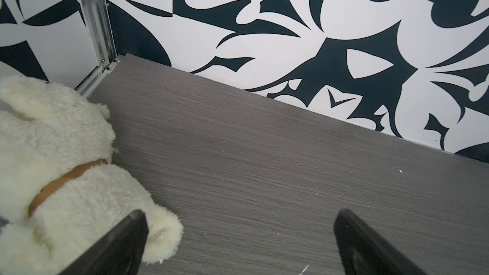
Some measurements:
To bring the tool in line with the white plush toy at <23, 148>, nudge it left.
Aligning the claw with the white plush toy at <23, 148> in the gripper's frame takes 21.6cm left and 3.6cm down.
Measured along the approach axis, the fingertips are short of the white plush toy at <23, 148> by 10.1cm.
